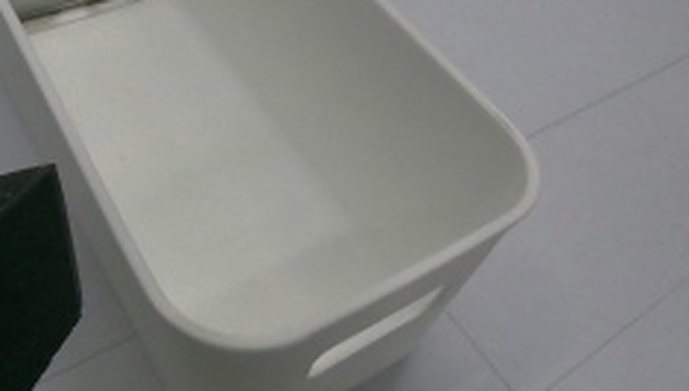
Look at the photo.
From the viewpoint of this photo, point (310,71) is 23 cm away.
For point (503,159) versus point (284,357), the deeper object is point (503,159).
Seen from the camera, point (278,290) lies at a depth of 23 cm.
